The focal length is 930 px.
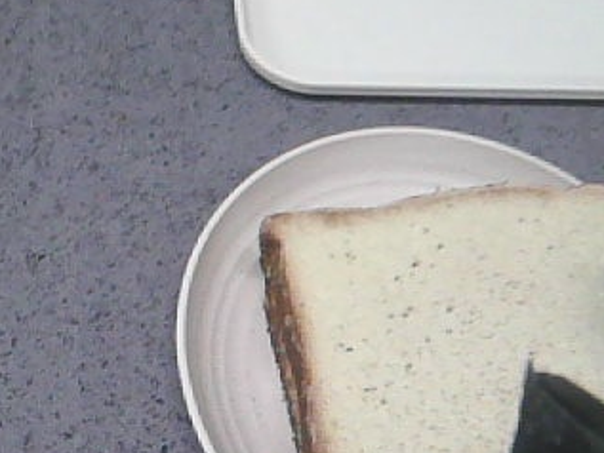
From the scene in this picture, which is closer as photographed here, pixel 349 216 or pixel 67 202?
pixel 349 216

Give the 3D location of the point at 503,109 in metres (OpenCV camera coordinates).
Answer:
(0.094, -0.055, 0.443)

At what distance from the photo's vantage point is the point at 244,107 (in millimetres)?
414

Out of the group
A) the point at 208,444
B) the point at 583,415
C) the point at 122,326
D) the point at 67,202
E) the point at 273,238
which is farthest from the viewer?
the point at 67,202

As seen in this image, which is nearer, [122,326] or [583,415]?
[583,415]

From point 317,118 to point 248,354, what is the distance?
0.125m

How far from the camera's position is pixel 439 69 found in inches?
17.51

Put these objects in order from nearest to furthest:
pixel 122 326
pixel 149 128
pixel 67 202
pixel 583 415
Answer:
pixel 583 415, pixel 122 326, pixel 67 202, pixel 149 128

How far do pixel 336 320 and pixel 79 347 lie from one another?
0.097 metres

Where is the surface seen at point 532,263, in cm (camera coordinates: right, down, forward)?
(7.9, 1.3, 32.6)

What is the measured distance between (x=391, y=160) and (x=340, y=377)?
0.118 metres

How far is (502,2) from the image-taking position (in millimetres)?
481

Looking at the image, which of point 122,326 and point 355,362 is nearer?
point 355,362

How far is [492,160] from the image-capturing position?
39.1cm

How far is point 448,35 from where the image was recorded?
1.509 feet

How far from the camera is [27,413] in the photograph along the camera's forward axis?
319 mm

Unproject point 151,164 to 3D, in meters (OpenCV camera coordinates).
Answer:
(-0.063, -0.026, 0.387)

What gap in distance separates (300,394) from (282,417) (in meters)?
0.027

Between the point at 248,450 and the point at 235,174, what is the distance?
0.404ft

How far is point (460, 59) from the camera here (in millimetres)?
452

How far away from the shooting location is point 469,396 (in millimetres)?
305

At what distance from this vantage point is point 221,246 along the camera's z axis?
35.1 cm
